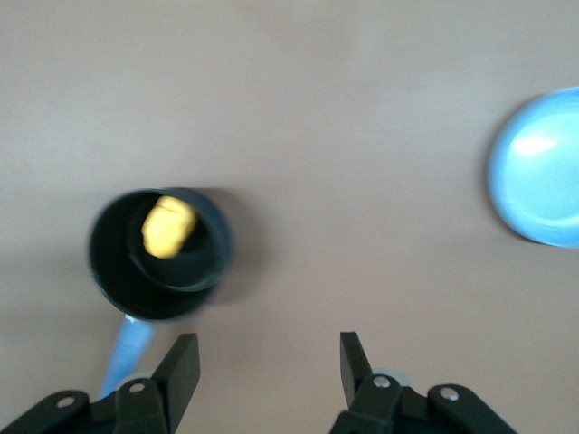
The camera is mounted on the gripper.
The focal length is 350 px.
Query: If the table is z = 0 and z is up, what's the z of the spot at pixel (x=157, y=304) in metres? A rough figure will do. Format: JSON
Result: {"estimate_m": 0.05}
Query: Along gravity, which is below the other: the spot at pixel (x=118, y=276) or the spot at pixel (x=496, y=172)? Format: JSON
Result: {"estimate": "spot at pixel (x=496, y=172)"}
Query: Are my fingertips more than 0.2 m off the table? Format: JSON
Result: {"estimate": true}
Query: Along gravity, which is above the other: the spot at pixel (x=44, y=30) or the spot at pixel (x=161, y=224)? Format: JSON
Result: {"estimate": "spot at pixel (x=161, y=224)"}
